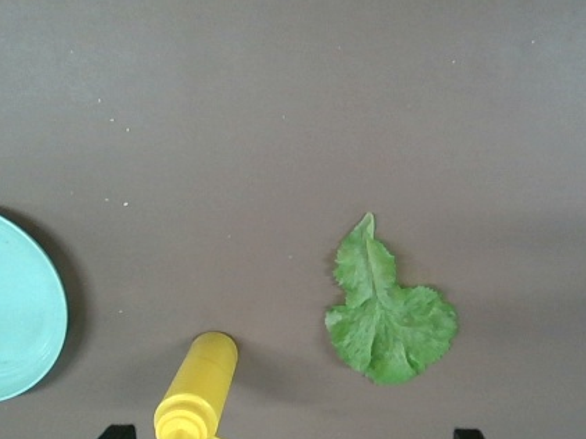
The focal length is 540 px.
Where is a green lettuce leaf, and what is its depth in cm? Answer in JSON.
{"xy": [392, 329], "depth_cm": 52.5}
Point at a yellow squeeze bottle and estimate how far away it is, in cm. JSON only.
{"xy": [188, 413], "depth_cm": 37.6}
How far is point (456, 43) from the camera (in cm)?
48.0
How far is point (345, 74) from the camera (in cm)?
48.3
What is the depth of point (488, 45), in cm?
48.1
